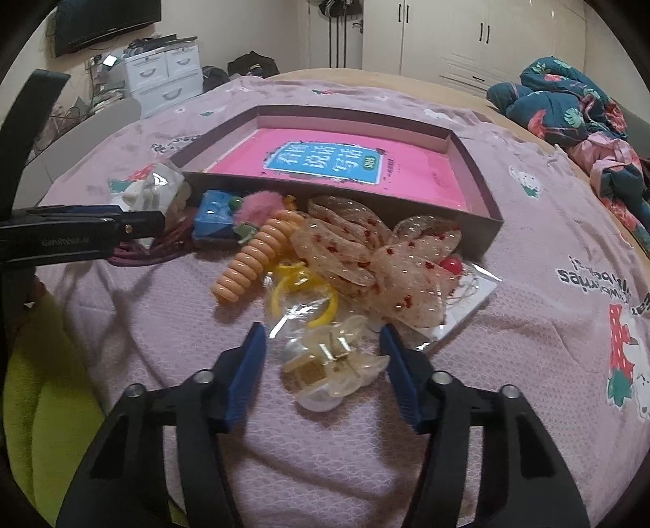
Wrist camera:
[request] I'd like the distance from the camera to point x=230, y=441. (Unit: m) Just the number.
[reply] 0.091
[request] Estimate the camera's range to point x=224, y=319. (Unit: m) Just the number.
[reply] 0.134
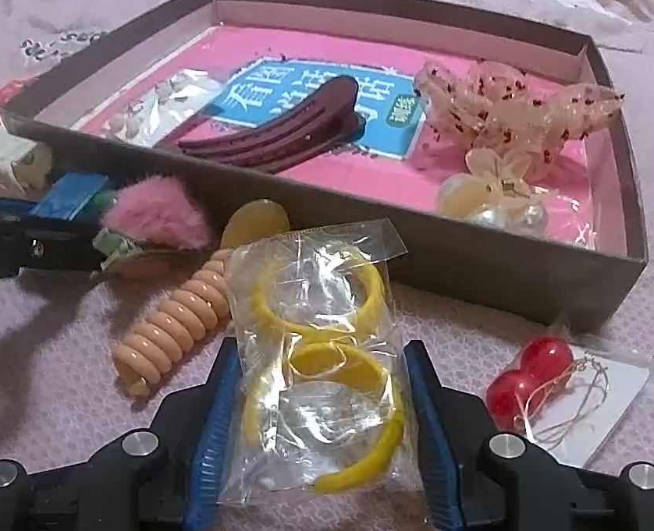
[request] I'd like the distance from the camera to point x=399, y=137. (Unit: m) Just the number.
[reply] 0.237
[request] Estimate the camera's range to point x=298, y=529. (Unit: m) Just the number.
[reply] 0.114
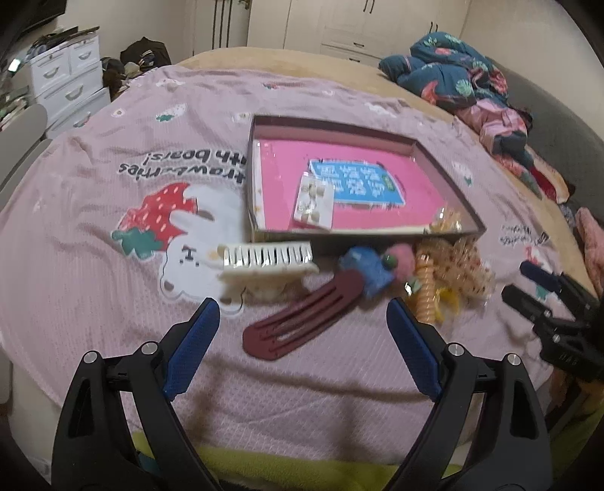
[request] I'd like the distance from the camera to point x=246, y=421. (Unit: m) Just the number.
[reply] 0.123
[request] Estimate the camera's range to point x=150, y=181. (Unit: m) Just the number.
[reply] 0.241
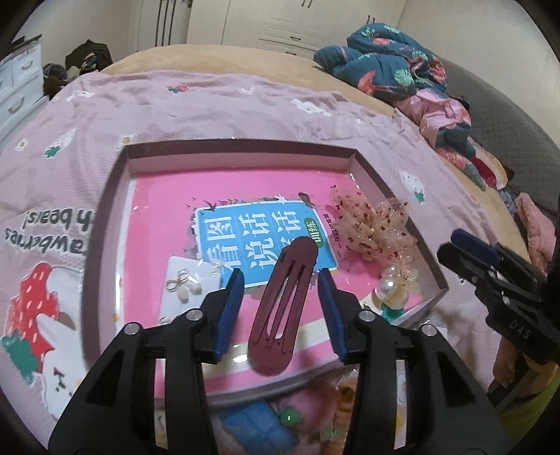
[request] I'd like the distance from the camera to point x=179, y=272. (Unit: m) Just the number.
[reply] 0.138
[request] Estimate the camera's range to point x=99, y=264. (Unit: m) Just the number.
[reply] 0.114
